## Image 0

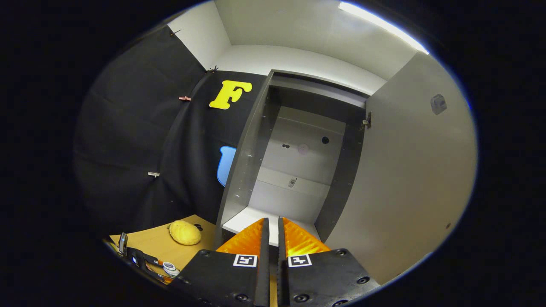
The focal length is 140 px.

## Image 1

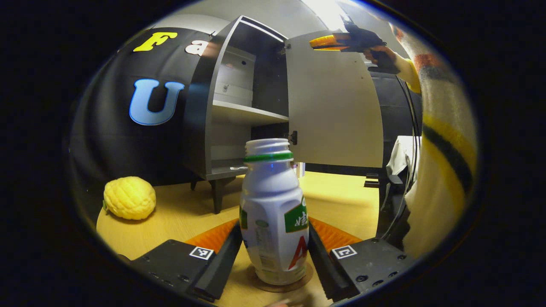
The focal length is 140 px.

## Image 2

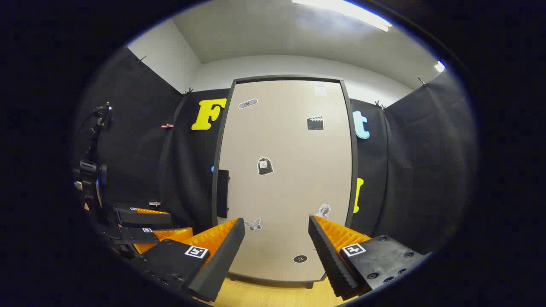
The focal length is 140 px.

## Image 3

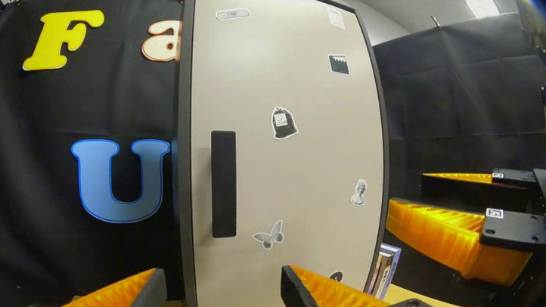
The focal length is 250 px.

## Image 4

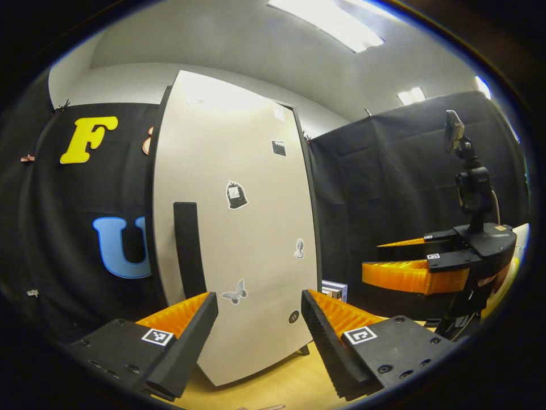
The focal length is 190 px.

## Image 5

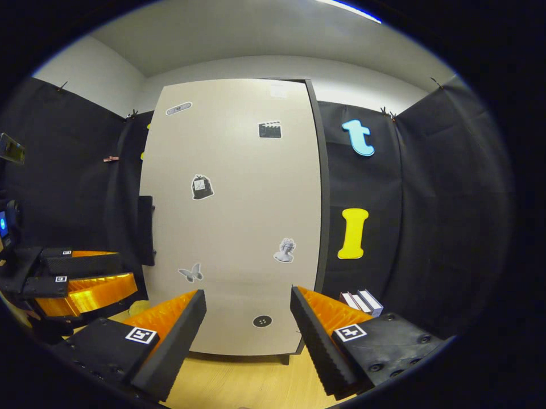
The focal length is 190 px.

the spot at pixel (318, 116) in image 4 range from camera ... 1673 mm
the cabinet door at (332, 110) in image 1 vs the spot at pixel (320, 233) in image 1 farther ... The cabinet door at (332, 110) in image 1
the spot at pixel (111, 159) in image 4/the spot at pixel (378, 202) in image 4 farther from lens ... The spot at pixel (378, 202) in image 4
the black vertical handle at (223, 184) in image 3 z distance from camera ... 297 mm
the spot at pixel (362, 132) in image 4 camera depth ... 1176 mm
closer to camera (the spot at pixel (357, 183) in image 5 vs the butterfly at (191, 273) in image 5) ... The butterfly at (191, 273) in image 5
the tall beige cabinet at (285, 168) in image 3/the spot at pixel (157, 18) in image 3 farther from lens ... The spot at pixel (157, 18) in image 3
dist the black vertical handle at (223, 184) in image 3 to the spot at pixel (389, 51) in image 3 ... 1501 mm
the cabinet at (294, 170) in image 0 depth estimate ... 647 mm
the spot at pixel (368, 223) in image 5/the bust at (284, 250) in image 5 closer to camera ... The bust at (284, 250) in image 5
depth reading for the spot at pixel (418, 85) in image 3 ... 1160 mm
